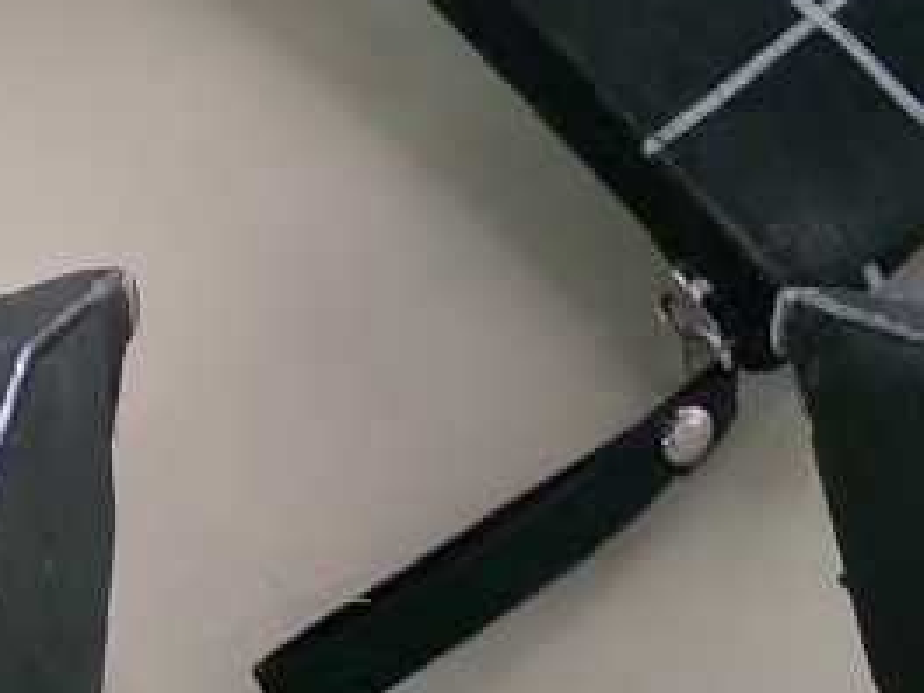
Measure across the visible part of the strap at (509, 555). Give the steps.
Physical size ≈ 1.0 cm
Edge pixels: (486, 519), (533, 592)
Size in the image = sqrt((533 - 486)^2 + (592 - 519)^2) = 87 px
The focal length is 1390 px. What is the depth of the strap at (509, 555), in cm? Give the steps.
Distance from the camera = focal length * physical size / size in the image = 1390 * 1.0 / 87 = 16.0 cm
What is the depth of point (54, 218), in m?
0.220
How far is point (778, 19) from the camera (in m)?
0.184
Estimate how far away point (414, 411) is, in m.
0.184
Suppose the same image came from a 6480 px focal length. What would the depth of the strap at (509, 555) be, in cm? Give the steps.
Distance from the camera = focal length * physical size / size in the image = 6480 * 1.0 / 87 = 74.5 cm
